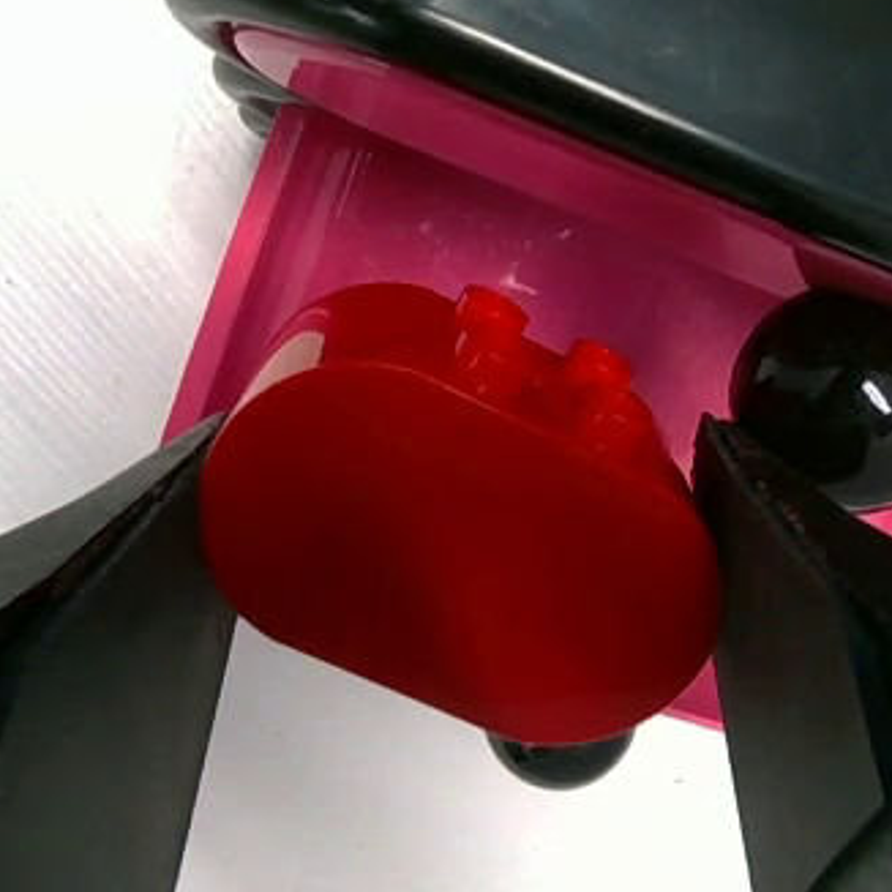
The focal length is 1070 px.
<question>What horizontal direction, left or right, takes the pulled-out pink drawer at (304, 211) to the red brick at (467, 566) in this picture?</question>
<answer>right</answer>
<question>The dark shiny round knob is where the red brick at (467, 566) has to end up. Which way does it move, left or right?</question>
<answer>right</answer>
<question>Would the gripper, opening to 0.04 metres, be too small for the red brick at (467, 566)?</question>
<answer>yes</answer>
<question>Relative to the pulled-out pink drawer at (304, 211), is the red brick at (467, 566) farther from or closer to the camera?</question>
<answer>closer</answer>
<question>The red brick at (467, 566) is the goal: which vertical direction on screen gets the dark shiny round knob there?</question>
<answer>down</answer>
